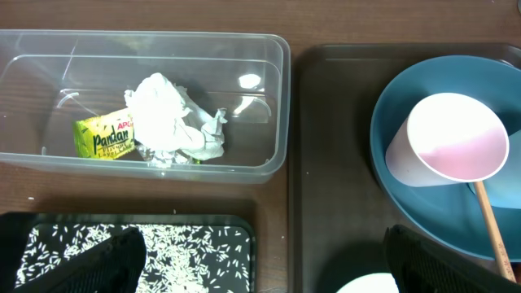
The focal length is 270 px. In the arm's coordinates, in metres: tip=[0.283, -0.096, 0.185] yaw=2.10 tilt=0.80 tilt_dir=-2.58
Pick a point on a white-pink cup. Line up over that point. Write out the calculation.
White-pink cup: pixel (448, 150)
Where the gripper would land: (266, 240)
Offset right in the image ≈ 0.181 m
Offset up in the image ≈ 0.085 m
Image right, in the arm's axes = (cos(yaw), sin(yaw)) = (cos(2.10), sin(2.10)) = (-0.505, 0.863)
Image up, in the arm's axes = (-sin(yaw), cos(yaw)) = (-0.863, -0.505)
Move = offset right × image right + offset up × image up = 0.181 × (-0.505, 0.863) + 0.085 × (-0.863, -0.505) = (-0.165, 0.113) m
Goal = tip + move = (0.283, -0.096) + (-0.165, 0.113) = (0.118, 0.017) m
Length of the move = √((-0.165)² + 0.113²) = 0.200 m
Already lined up (within 0.02 m)? 0.200 ≥ 0.02, so no
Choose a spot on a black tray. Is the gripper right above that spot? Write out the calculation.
Black tray: pixel (343, 211)
Where the gripper would land: (266, 240)
Offset right in the image ≈ 0.081 m
Offset up in the image ≈ 0.030 m
Image right, in the arm's axes = (cos(yaw), sin(yaw)) = (cos(2.10), sin(2.10)) = (-0.505, 0.863)
Image up, in the arm's axes = (-sin(yaw), cos(yaw)) = (-0.863, -0.505)
Move = offset right × image right + offset up × image up = 0.081 × (-0.505, 0.863) + 0.030 × (-0.863, -0.505) = (-0.067, 0.055) m
Goal = tip + move = (0.283, -0.096) + (-0.067, 0.055) = (0.216, -0.041) m
Length of the move = √((-0.067)² + 0.055²) = 0.087 m
Lined up (within 0.02 m)? 0.087 ≥ 0.02, so no
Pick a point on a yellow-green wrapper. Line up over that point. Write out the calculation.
Yellow-green wrapper: pixel (103, 133)
Where the gripper would land: (266, 240)
Offset right in the image ≈ -0.191 m
Offset up in the image ≈ 0.117 m
Image right, in the arm's axes = (cos(yaw), sin(yaw)) = (cos(2.10), sin(2.10)) = (-0.505, 0.863)
Image up, in the arm's axes = (-sin(yaw), cos(yaw)) = (-0.863, -0.505)
Move = offset right × image right + offset up × image up = -0.191 × (-0.505, 0.863) + 0.117 × (-0.863, -0.505) = (-0.005, -0.224) m
Goal = tip + move = (0.283, -0.096) + (-0.005, -0.224) = (0.278, -0.320) m
Length of the move = √((-0.005)² + (-0.224)²) = 0.224 m
Already lined up (within 0.02 m)? 0.224 ≥ 0.02, so no
